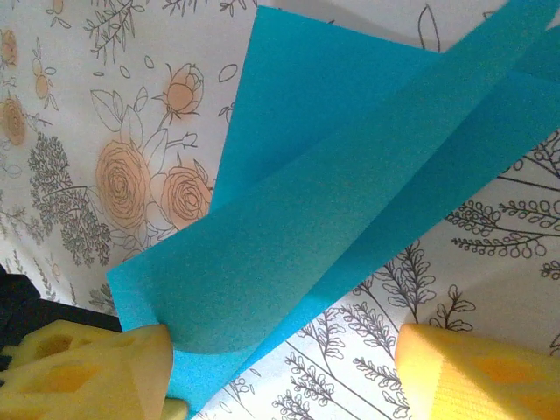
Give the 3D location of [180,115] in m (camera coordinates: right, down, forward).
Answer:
(-0.037, -0.034, 0.124)

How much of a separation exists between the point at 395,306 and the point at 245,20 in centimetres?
9.4

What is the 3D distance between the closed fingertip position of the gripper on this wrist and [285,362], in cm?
2.9

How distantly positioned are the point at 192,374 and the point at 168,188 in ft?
0.229

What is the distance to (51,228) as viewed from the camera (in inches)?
7.67

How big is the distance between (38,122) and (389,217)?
193mm

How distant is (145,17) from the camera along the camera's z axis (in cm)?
12.6

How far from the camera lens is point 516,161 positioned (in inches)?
2.87

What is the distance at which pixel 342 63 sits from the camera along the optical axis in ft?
0.282

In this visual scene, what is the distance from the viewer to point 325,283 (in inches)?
3.80

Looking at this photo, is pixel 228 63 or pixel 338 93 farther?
pixel 228 63

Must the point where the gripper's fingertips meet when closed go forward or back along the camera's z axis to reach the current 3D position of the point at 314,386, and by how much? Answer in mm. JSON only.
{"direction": "forward", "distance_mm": 19}

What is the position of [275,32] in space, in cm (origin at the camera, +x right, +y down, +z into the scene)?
(-0.2, -4.8, 9.3)

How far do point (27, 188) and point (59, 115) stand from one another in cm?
6.2

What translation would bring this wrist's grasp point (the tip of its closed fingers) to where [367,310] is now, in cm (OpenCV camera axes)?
(2.3, -0.7, 0.4)

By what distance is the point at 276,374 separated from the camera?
4.71 inches

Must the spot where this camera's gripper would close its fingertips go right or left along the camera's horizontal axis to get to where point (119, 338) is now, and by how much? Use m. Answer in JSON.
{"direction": "left", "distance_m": 0.040}

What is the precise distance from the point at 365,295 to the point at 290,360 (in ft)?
0.127

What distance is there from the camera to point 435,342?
0.248 feet

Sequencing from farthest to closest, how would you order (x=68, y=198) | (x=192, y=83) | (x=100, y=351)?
1. (x=68, y=198)
2. (x=192, y=83)
3. (x=100, y=351)

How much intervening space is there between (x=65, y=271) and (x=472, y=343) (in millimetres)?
205

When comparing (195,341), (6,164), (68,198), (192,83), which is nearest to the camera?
(195,341)

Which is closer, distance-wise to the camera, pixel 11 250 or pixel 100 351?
pixel 100 351

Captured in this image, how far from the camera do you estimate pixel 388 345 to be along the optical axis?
0.096m

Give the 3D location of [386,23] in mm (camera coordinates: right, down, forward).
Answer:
(25, -45, 82)

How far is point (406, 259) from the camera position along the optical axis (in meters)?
0.089

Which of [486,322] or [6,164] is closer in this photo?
[486,322]
